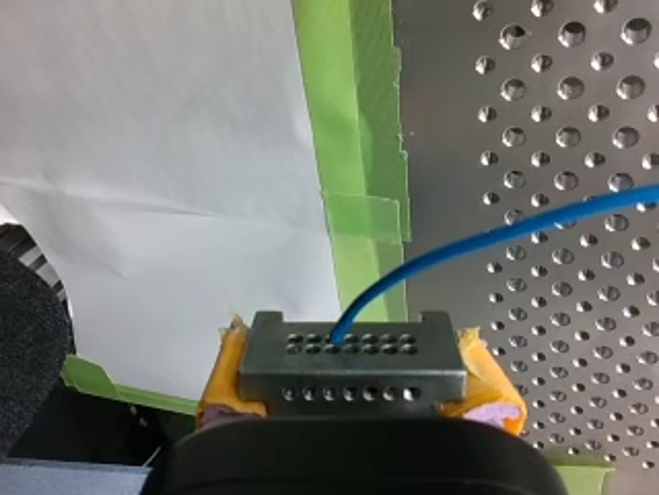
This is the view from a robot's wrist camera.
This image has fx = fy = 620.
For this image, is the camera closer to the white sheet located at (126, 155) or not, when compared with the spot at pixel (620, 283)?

Nope

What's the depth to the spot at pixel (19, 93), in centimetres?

About 36.3 centimetres

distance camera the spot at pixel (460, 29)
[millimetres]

About 229 millimetres

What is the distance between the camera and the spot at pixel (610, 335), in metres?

About 0.297 metres

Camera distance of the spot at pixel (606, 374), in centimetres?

About 31.6 centimetres

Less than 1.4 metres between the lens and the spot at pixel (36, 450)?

Yep

